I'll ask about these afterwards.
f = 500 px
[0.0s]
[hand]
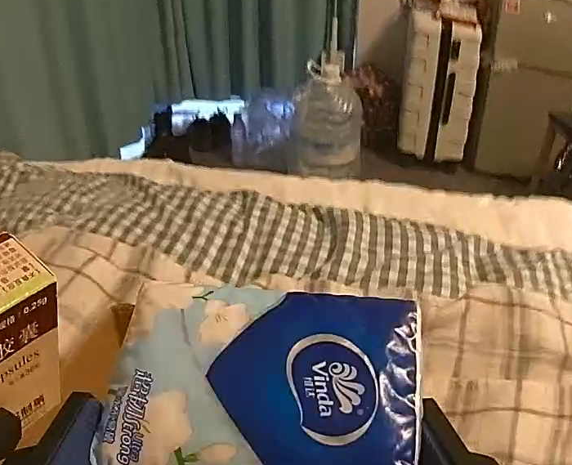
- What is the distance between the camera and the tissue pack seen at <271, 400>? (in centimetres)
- 10.2 cm
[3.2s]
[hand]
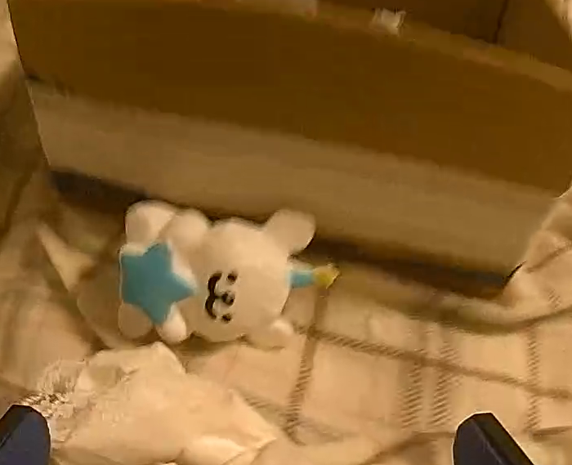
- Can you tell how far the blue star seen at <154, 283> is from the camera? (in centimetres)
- 17.1 cm
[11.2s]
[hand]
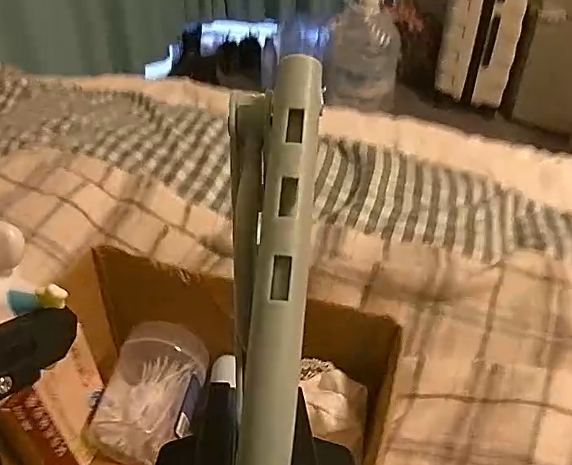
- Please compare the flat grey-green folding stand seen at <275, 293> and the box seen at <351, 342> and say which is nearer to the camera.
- The flat grey-green folding stand
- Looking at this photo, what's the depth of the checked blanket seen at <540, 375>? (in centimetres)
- 33.5 cm
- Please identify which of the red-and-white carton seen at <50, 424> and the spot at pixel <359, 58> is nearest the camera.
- The red-and-white carton seen at <50, 424>
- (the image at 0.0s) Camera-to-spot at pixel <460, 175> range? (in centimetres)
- 201.6 cm
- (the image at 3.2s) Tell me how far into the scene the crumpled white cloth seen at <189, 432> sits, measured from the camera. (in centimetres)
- 14.6 cm
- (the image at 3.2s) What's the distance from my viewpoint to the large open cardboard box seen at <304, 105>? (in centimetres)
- 16.1 cm
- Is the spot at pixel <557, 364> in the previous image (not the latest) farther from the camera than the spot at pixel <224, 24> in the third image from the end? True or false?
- False
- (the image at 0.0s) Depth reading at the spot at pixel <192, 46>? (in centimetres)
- 233.8 cm
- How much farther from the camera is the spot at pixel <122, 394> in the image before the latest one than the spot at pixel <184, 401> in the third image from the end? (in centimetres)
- 4.3 cm
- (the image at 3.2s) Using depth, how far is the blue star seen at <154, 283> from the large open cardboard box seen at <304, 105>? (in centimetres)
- 7.9 cm
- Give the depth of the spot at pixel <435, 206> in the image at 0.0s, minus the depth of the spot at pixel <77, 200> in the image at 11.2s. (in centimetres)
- 32.8 cm
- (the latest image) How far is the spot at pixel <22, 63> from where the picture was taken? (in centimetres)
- 119.0 cm
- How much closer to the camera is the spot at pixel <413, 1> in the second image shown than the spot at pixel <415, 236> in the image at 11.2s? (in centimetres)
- 14.8 cm
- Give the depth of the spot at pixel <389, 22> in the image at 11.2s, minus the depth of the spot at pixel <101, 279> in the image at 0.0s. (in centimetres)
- 114.7 cm
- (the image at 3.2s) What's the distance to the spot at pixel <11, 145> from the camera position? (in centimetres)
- 26.5 cm
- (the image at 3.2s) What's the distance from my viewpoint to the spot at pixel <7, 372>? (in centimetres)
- 19.0 cm
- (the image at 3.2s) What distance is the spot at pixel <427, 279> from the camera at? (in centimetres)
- 21.0 cm
